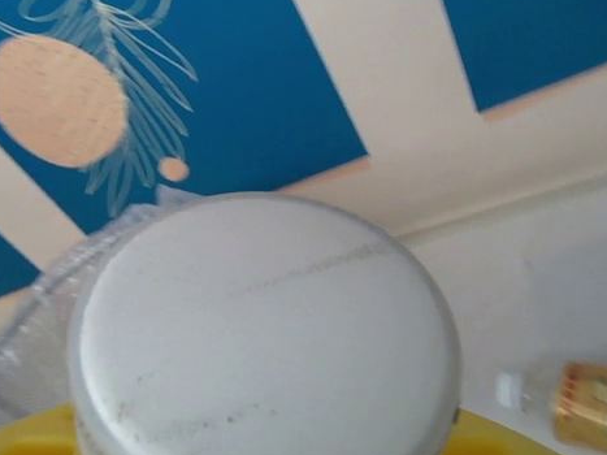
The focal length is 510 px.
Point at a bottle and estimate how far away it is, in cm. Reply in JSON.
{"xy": [599, 407], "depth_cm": 36.1}
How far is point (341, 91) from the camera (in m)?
0.56
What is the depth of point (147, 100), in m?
0.59
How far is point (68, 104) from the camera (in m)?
0.61
